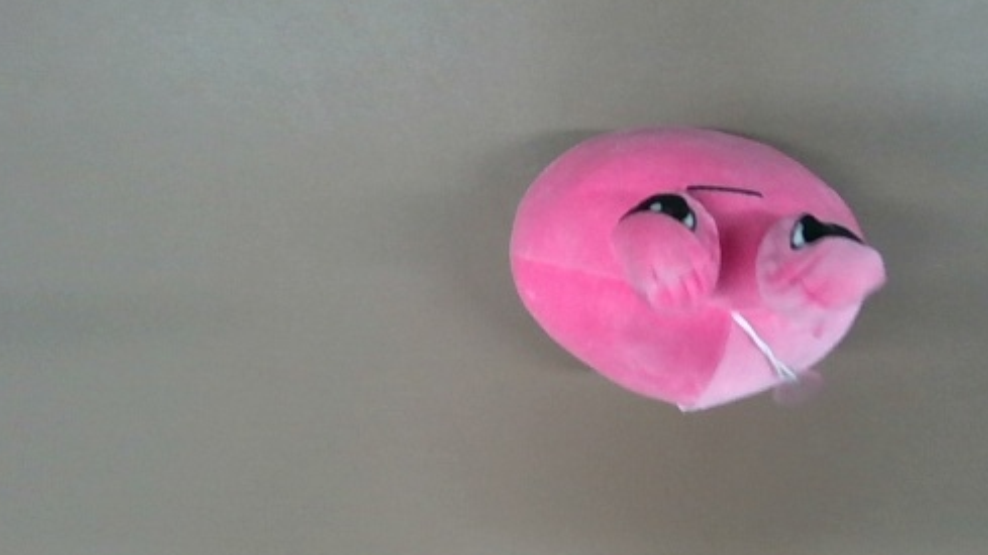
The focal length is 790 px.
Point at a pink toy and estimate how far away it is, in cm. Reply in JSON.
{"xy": [683, 257], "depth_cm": 29.8}
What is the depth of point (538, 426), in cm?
53.5
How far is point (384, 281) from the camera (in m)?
0.500
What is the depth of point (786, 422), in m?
0.535
